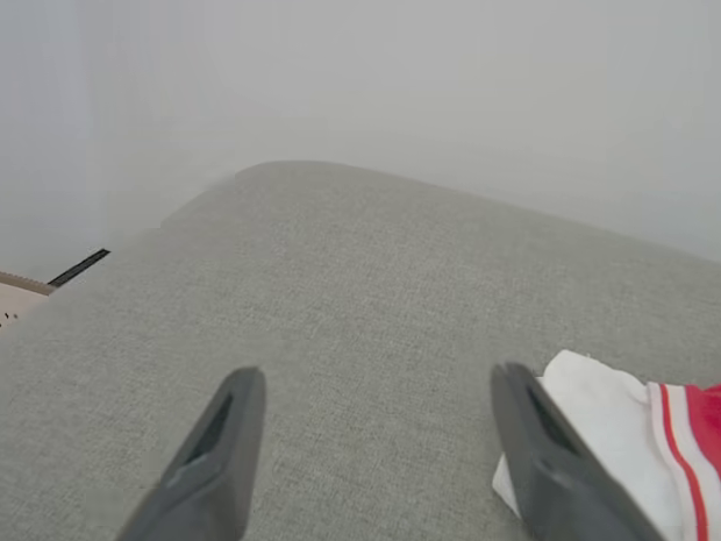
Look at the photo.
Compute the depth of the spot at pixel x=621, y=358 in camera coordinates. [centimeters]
31 centimeters
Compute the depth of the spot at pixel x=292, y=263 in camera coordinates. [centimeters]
37 centimeters
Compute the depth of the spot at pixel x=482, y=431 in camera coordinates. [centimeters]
26 centimeters
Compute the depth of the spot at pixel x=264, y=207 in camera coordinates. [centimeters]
45 centimeters
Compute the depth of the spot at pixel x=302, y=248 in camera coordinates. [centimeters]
39 centimeters
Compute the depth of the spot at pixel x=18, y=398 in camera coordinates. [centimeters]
27 centimeters
